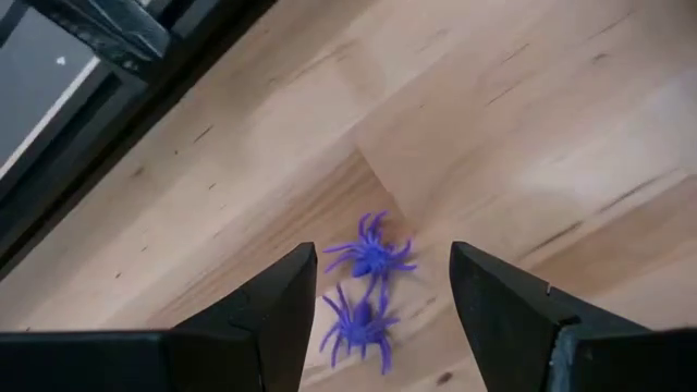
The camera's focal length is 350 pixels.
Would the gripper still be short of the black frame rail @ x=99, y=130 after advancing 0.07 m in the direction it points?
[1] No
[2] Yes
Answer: 1
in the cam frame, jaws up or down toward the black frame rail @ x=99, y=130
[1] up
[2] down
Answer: 1
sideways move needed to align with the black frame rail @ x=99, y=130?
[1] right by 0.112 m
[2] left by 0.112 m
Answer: 2
